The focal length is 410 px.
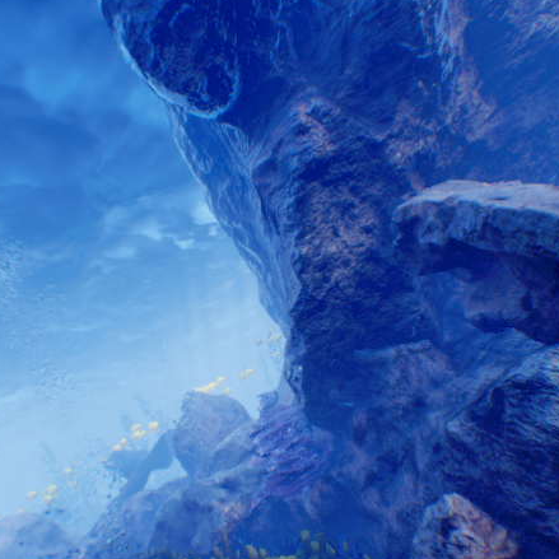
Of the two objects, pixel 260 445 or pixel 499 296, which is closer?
pixel 499 296

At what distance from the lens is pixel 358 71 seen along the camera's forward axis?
6.30m

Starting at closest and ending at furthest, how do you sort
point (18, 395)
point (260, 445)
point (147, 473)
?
point (260, 445) → point (147, 473) → point (18, 395)

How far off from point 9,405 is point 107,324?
16120 mm

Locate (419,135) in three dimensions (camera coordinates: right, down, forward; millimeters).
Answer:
(2050, -2080, 6557)

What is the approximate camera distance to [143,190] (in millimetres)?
15794

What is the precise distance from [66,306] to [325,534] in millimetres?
19454

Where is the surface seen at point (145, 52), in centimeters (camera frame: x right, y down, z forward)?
(-184, -302, 581)

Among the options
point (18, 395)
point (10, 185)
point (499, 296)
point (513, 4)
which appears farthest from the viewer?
point (18, 395)

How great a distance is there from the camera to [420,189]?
6766 millimetres

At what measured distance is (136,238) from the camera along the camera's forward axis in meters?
18.8

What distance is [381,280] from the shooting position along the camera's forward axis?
21.2ft

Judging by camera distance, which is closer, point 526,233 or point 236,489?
point 526,233

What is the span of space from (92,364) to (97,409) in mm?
31544

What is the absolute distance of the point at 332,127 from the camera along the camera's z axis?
626cm

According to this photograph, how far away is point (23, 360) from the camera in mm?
25609

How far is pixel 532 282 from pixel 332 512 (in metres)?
5.26

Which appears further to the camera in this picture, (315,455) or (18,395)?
(18,395)

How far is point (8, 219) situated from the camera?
43.6 ft

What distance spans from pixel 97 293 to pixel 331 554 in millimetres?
19983

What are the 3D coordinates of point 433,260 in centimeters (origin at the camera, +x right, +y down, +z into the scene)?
(195, -20, 545)

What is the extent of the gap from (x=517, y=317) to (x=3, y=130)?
11993 mm

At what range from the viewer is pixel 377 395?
6696mm
